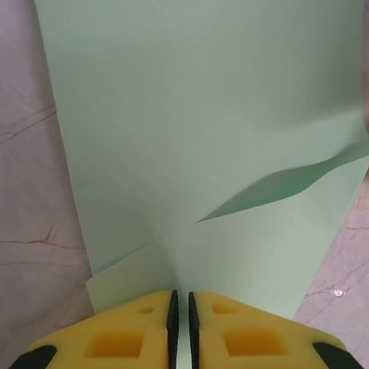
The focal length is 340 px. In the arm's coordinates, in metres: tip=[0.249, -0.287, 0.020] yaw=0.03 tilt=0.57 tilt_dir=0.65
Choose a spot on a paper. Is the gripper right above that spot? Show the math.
Paper: at (202, 101)
Where the gripper would land: (179, 306)
Gap right in the picture ≈ 0.007 m
Gap up in the picture ≈ 0.056 m
Picture right, in the arm's axes = (cos(yaw), sin(yaw)) = (cos(0.03), sin(0.03)) = (1.000, 0.030)
Picture up, in the arm's axes = (-sin(yaw), cos(yaw)) = (-0.030, 1.000)
Move = gap right * picture right + gap up * picture up = 0.007 * (1.000, 0.030) + 0.056 * (-0.030, 1.000) = (0.005, 0.056) m
Target = tip + move = (0.249, -0.287) + (0.005, 0.056) = (0.254, -0.231) m
Distance to move = sqrt(0.005^2 + 0.056^2) = 0.056 m
Lined up (within 0.02 m)? 0.056 >= 0.02, so no
